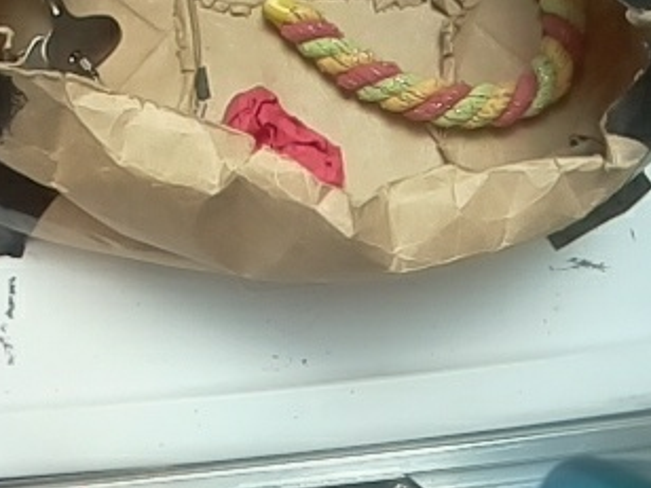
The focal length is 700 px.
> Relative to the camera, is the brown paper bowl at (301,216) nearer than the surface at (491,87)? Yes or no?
yes
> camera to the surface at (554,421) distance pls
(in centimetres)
~29.2 cm
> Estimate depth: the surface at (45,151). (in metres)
~0.180 m
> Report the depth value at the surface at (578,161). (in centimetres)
~18.7 cm
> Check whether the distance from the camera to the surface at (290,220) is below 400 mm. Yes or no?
yes
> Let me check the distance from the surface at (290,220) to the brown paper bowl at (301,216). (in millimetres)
~4 mm
